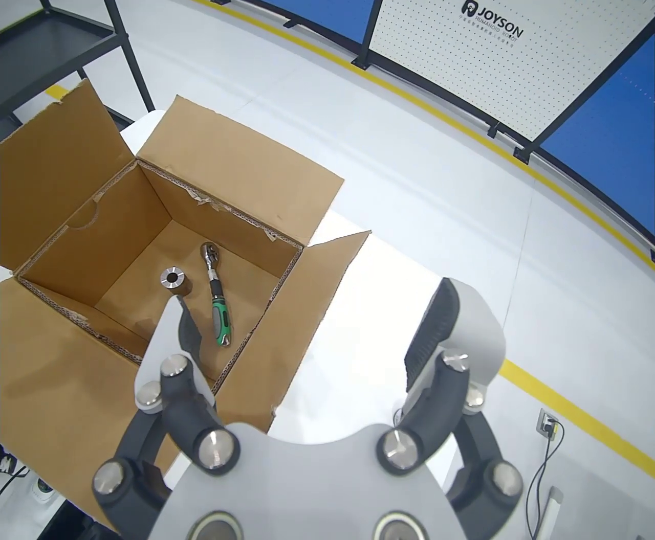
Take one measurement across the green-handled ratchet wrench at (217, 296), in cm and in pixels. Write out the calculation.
Physical size: about 18.8 cm
Opposite edges: (209, 243), (225, 345)
Size in the image = sqrt((225 - 209)^2 + (345 - 243)^2) = 103 px
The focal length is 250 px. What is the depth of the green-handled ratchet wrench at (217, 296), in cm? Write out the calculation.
Depth = focal length * physical size / size in the image = 250 * 18.8 / 103 = 45.6 cm
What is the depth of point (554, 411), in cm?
114.0
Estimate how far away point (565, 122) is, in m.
1.588
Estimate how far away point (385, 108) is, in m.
1.745
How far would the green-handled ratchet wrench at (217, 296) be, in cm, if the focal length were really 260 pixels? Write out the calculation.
Depth = focal length * physical size / size in the image = 260 * 18.8 / 103 = 47.5 cm
